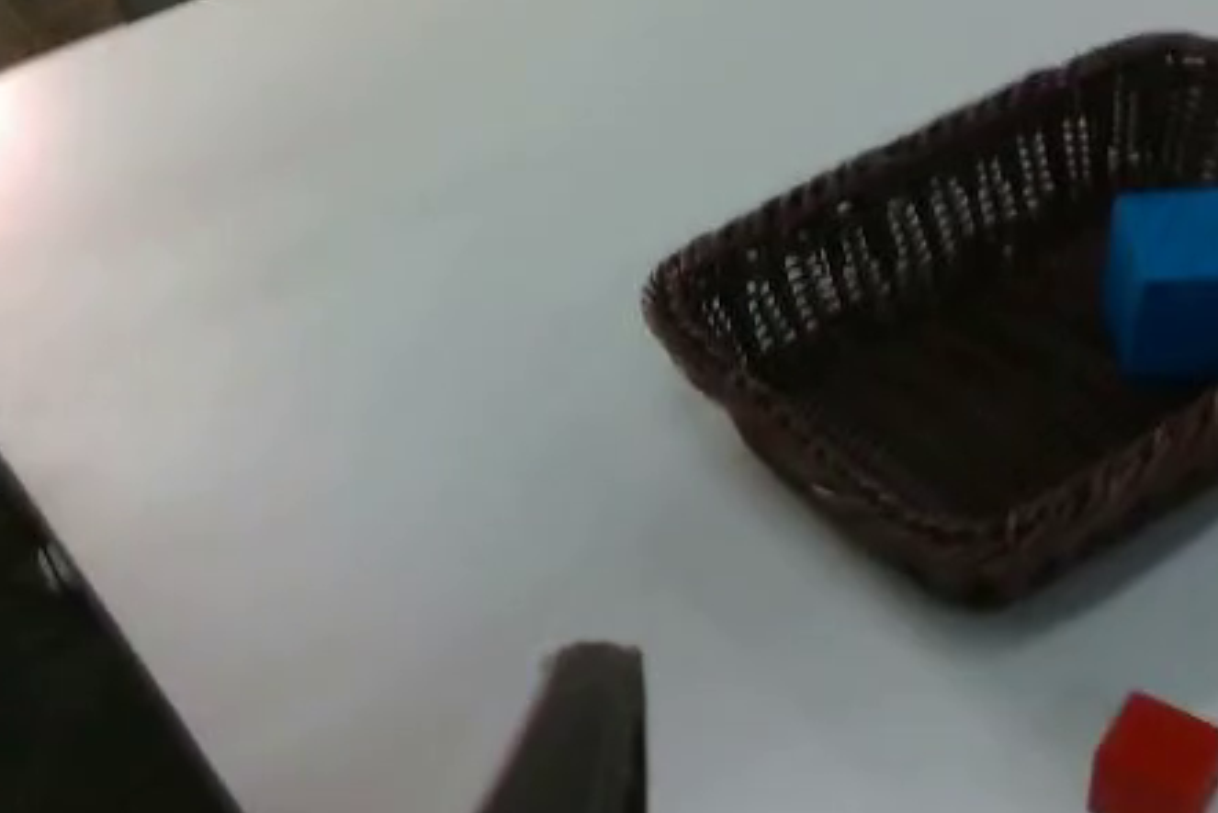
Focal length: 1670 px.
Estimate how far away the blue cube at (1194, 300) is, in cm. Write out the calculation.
True span ≈ 7.1 cm
Edges: (1194, 188), (1194, 378)
Span in pixels = 378 − 188 = 190 px
Distance = focal length × true span ÷ span in pixels = 1670 × 7.1 ÷ 190 = 62.4 cm
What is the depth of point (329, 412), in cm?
68.9
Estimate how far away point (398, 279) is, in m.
0.757
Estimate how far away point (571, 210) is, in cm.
78.7
